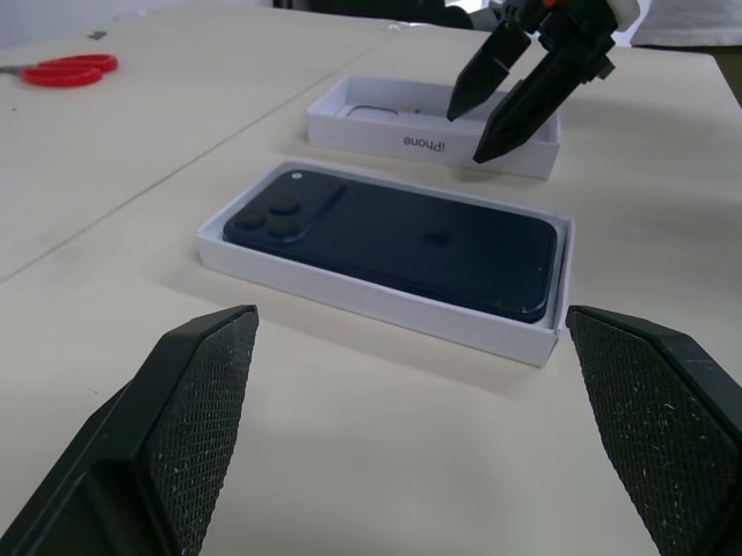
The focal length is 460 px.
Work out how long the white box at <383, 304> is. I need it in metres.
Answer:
0.178 metres
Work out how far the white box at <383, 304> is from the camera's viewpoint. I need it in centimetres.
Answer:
20.4 centimetres
